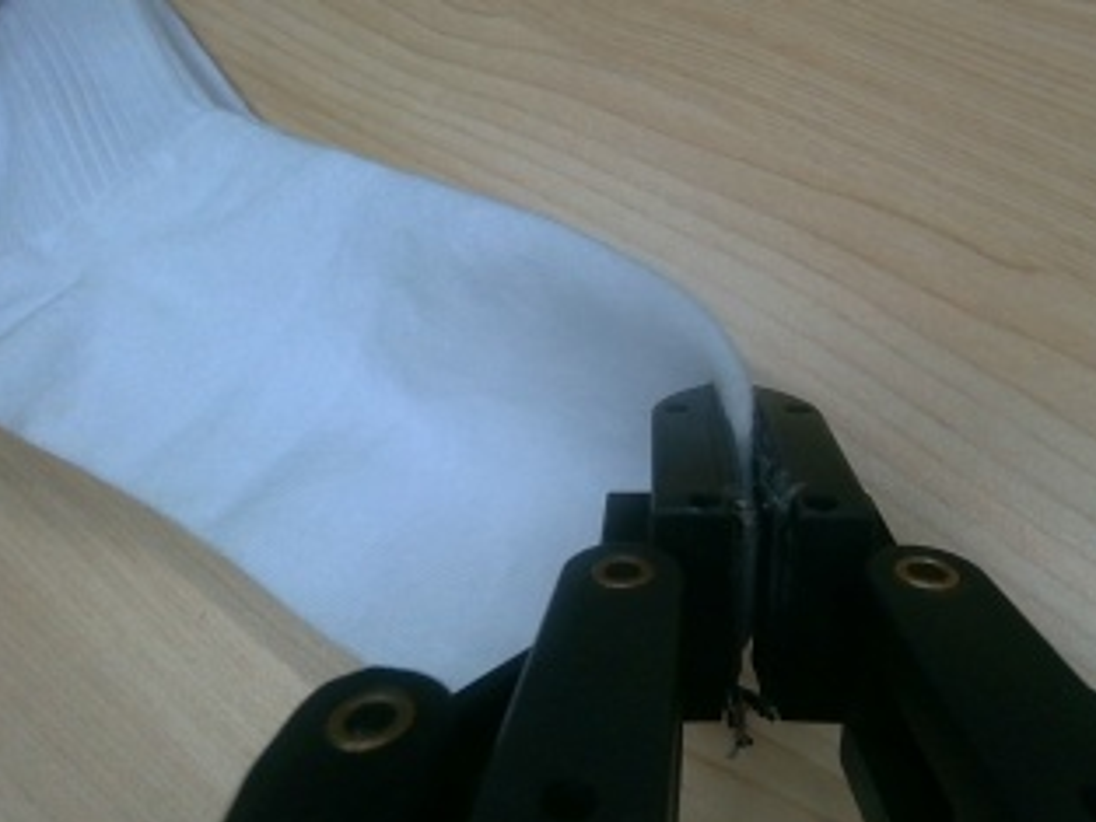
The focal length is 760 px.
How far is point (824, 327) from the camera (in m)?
0.167
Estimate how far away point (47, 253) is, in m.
0.185
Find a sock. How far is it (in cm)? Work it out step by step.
Location: (323, 348)
Edge pixels: (175, 516), (369, 163)
Size in the image = √((369 - 175)² + (516 - 163)²) = 403 px
True size ≈ 9.1 cm
Depth = focal length · true size / size in the image = 760 · 9.1 / 403 = 17.2 cm
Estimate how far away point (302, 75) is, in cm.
20.8
